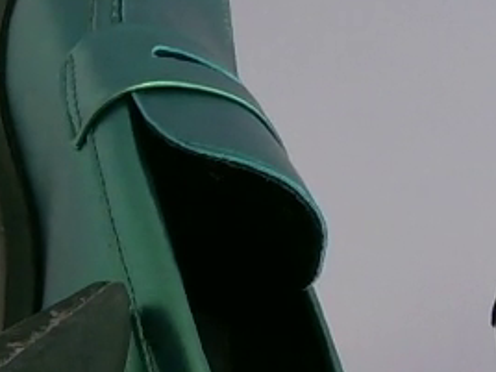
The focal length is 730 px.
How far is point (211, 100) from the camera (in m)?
0.19
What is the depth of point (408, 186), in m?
0.51
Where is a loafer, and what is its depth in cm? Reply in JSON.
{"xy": [139, 169], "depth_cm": 16.6}
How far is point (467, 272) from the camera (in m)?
0.62
